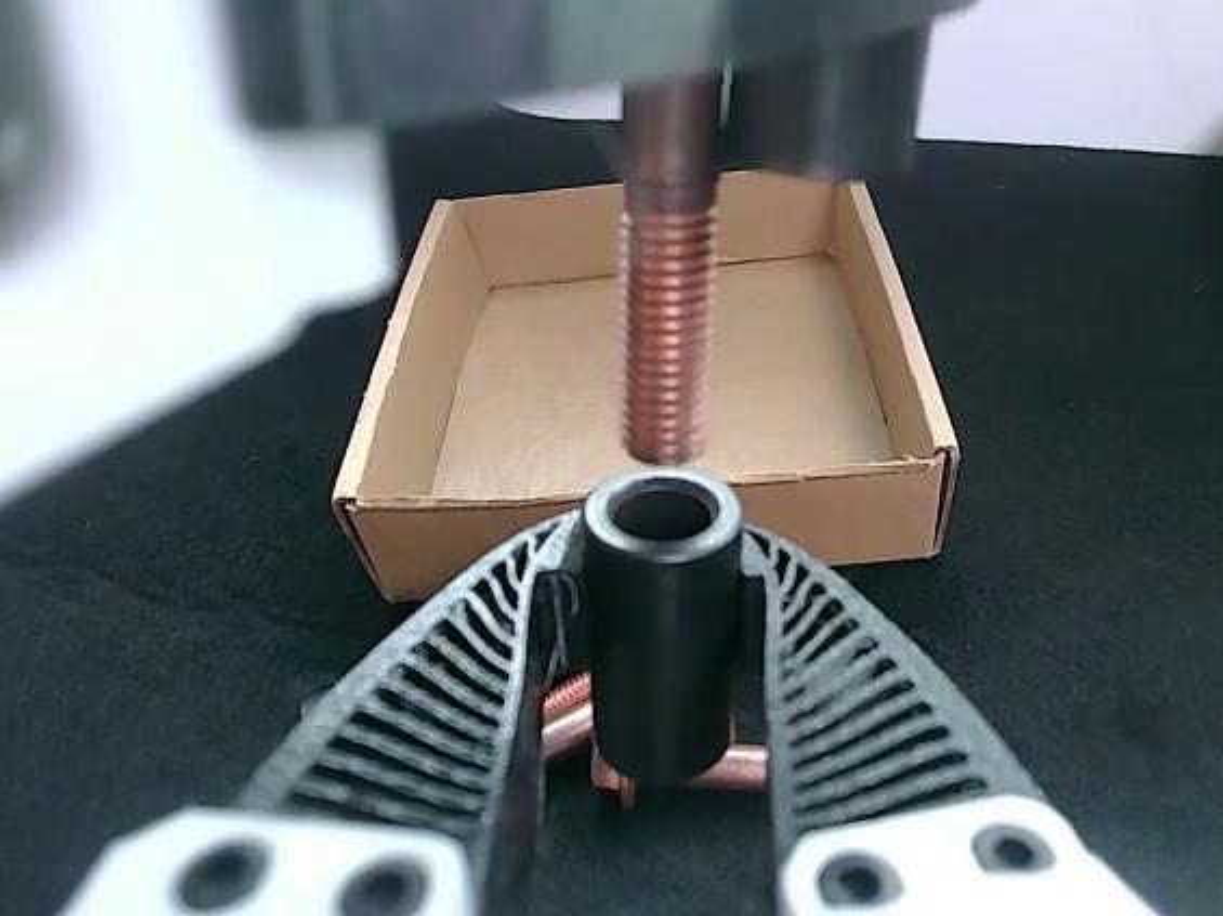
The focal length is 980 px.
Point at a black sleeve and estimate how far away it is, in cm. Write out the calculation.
Position in the image: (661, 668)
Endpoints: (585, 627), (741, 627)
Apparent size = 741 − 585 = 156 px
Real size ≈ 2.0 cm
Distance from the camera = focal length × real size ÷ apparent size = 980 × 2.0 ÷ 156 = 12.6 cm
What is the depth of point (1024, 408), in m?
0.31
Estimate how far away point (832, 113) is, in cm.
8.8
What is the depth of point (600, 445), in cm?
31.3
